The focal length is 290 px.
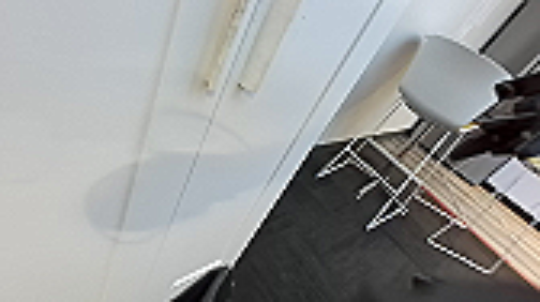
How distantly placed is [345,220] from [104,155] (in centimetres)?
165.1

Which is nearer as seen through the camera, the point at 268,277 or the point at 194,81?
the point at 194,81

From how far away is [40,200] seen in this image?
1.297 ft

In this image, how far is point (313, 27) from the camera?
48.7cm

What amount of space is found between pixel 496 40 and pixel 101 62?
3577 mm

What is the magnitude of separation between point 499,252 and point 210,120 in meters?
2.830

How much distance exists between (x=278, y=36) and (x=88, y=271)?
1.887 feet

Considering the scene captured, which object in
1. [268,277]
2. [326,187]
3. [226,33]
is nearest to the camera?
[226,33]

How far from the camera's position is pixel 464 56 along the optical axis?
1431 millimetres

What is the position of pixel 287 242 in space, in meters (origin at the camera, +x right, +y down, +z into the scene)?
(0.112, 0.434, 1.496)

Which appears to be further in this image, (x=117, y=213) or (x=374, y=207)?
(x=374, y=207)

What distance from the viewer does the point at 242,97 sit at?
500 mm

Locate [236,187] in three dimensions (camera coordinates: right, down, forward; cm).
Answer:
(-7.4, 7.2, 71.7)

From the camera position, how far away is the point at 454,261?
197.7 centimetres

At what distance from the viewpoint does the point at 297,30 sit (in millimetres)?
467

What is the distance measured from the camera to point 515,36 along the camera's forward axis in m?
2.670

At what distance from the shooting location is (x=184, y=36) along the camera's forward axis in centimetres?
35.8

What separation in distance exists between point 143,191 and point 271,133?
28.7cm

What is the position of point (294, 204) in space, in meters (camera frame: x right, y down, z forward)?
(0.170, 0.273, 1.749)

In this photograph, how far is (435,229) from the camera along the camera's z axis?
2215 mm

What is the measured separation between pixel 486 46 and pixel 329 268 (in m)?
2.823

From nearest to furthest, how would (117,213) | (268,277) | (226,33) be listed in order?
(226,33)
(117,213)
(268,277)

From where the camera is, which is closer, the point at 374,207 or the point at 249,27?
the point at 249,27
